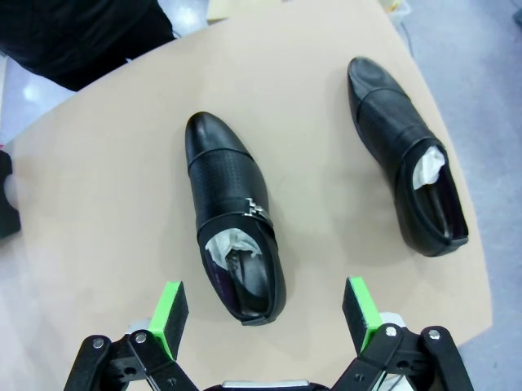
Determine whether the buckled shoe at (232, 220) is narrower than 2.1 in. no
